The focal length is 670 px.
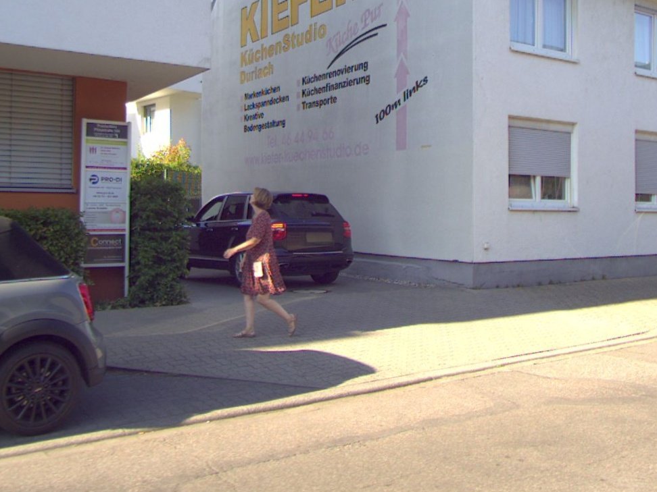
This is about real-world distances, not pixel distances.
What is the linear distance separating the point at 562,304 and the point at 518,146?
12.1 ft

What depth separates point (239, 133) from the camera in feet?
60.2

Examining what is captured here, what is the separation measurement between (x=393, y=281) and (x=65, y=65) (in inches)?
235

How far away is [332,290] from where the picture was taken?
992 cm

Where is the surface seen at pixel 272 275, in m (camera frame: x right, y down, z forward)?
(-0.65, 0.31, 7.59)

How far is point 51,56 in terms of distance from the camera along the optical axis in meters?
8.59

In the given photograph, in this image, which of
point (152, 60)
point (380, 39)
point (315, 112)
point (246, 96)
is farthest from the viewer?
point (246, 96)

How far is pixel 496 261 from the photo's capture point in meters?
12.1

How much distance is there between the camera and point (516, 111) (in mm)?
12314

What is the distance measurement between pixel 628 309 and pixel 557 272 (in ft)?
11.0

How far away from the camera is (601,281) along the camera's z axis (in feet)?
39.6

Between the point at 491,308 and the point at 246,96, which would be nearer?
the point at 491,308

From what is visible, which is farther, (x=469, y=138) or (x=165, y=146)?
(x=165, y=146)

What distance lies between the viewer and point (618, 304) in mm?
10005

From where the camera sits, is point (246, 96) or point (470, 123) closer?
point (470, 123)

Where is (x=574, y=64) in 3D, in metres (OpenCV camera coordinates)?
(4.78, -3.42, 13.08)

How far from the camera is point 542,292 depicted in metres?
10.7

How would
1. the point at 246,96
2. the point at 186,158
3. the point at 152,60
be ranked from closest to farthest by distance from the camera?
the point at 152,60
the point at 246,96
the point at 186,158

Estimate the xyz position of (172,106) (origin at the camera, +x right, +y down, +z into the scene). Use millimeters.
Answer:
(-7188, -6130, 29742)

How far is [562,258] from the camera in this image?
1318 cm

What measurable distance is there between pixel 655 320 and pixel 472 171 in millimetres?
3746

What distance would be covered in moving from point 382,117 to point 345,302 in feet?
17.9

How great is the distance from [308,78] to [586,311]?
8531 millimetres
